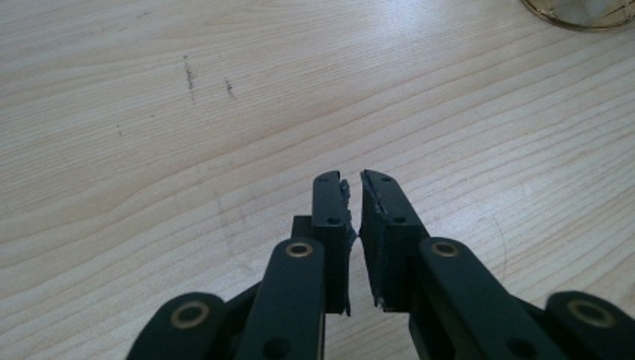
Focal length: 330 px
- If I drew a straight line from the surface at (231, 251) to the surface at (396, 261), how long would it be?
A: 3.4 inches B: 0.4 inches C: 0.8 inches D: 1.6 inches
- A
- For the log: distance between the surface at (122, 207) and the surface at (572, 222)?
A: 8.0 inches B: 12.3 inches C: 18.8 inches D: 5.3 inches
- A
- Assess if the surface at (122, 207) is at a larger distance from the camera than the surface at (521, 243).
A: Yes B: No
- A
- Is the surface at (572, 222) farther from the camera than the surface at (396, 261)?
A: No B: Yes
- B
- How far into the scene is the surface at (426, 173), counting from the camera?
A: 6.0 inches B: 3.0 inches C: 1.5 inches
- A
